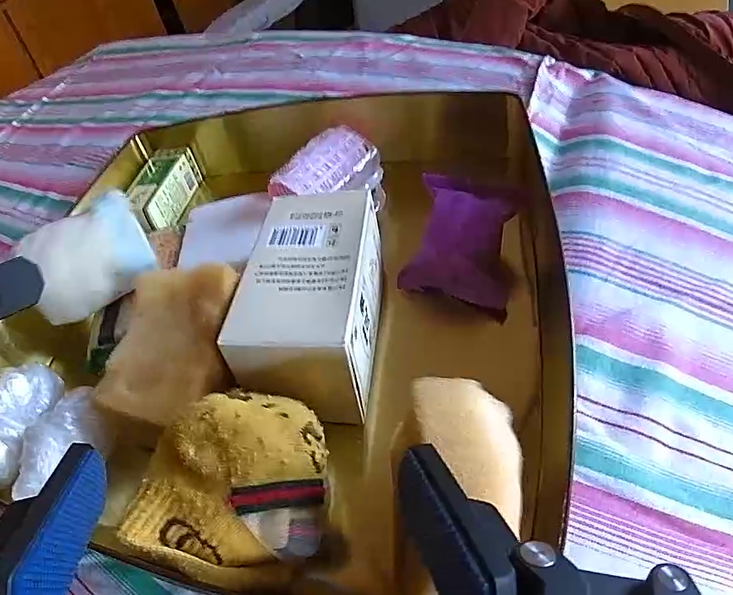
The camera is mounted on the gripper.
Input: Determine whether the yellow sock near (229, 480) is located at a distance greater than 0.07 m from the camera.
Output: yes
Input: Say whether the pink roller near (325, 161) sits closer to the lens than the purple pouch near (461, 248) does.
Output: no
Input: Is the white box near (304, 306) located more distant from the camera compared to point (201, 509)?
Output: yes
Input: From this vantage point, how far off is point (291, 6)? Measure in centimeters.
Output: roughly 79.3 cm
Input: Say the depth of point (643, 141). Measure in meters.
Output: roughly 0.330 m
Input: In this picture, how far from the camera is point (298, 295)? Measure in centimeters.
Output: roughly 19.9 cm
